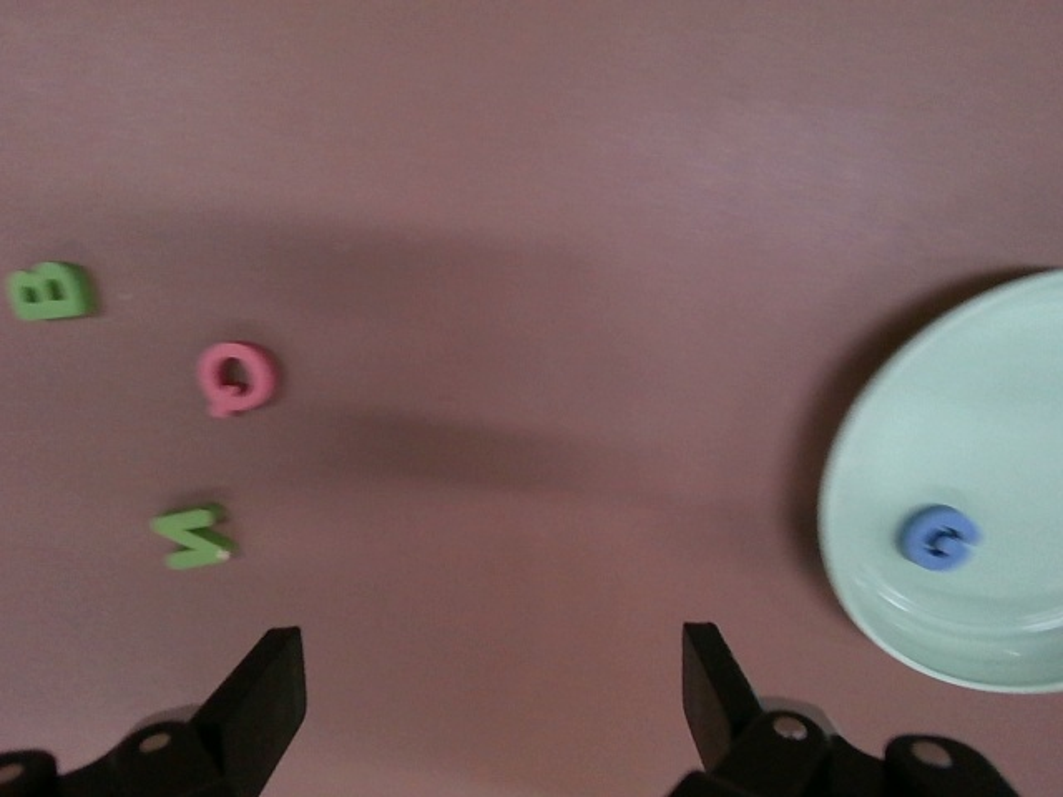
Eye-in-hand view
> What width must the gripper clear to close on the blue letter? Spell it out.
Three centimetres
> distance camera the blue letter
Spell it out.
Thirty centimetres
